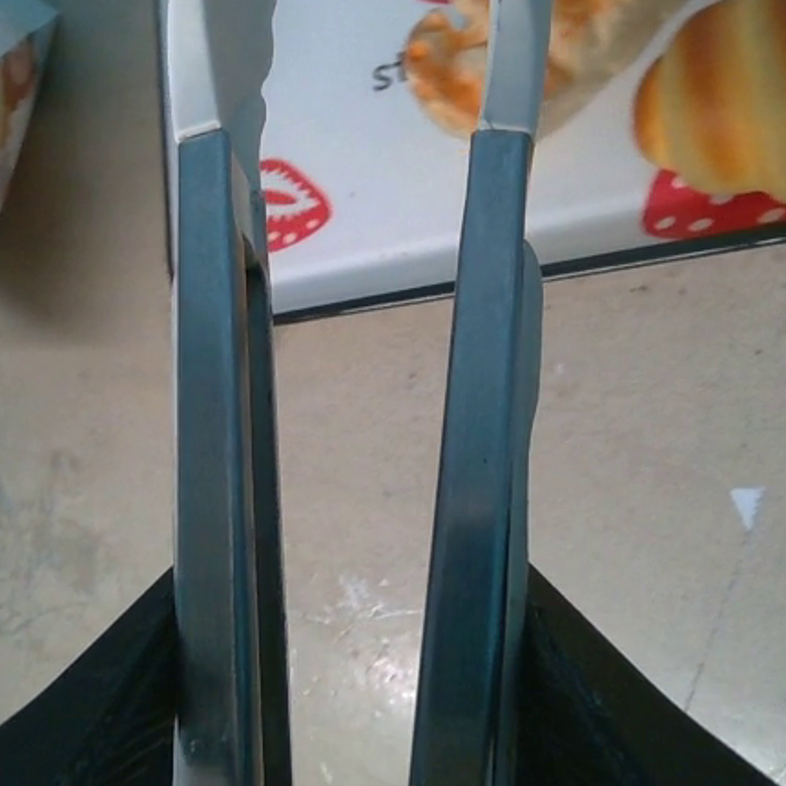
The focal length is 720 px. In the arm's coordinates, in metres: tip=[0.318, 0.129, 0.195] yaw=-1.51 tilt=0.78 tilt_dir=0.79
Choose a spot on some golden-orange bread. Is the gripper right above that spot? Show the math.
Golden-orange bread: at (783, 93)
Where the gripper would land: (350, 593)
Error right in the picture ≈ 0.048 m
Error up in the picture ≈ 0.105 m
Picture right, in the arm's axes = (cos(yaw), sin(yaw)) = (cos(-1.51), sin(-1.51)) = (0.061, -0.998)
Picture up, in the arm's axes = (-sin(yaw), cos(yaw)) = (0.998, 0.061)
Move = error right · picture right + error up · picture up = 0.048 · (0.061, -0.998) + 0.105 · (0.998, 0.061) = (0.108, -0.041) m
Target = tip + move = (0.318, 0.129) + (0.108, -0.041) = (0.426, 0.088) m
Distance to move = √(0.108² + (-0.041)²) = 0.116 m
Lined up (within 0.02 m)? 0.116 ≥ 0.02, so no
